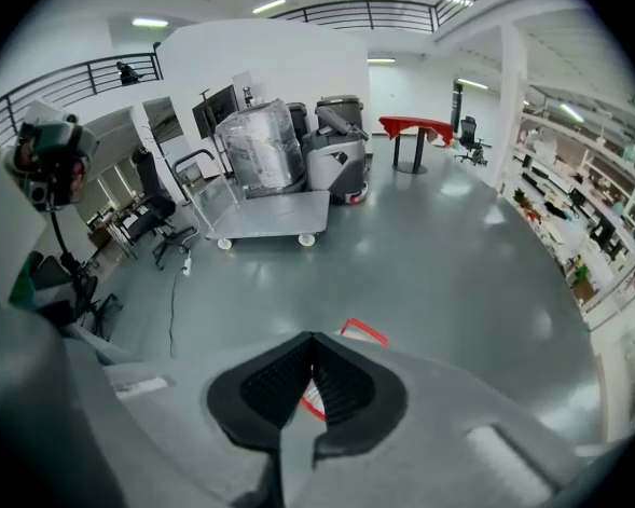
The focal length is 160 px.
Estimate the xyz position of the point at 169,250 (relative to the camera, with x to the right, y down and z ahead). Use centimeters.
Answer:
(-183.1, -3.4, 160.2)

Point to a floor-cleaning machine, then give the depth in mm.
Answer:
(339, 151), 1244 mm

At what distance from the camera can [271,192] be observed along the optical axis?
1.65 metres

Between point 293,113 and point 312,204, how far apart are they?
4.600 ft

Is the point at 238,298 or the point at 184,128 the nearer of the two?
the point at 238,298

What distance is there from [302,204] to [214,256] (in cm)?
96.3

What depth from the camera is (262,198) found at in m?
1.62

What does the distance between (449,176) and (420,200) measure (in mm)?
1095

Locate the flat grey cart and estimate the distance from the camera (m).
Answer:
(263, 216), 1.360 m

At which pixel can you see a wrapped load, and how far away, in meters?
(260, 147), 1.337 meters

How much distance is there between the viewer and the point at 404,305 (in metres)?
0.86

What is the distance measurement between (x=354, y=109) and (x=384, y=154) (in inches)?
61.86

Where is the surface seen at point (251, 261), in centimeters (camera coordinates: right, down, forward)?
(-53.1, 6.2, 126.3)

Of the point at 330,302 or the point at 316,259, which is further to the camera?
the point at 316,259

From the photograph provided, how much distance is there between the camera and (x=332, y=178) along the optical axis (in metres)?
1.44

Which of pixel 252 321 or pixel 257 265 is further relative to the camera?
pixel 257 265

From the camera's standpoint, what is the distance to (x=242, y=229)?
126.9 cm

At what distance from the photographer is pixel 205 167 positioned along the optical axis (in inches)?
127.73

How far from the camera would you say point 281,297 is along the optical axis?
100.9 centimetres

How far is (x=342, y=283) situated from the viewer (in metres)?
1.02

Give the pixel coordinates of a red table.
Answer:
(418,127)
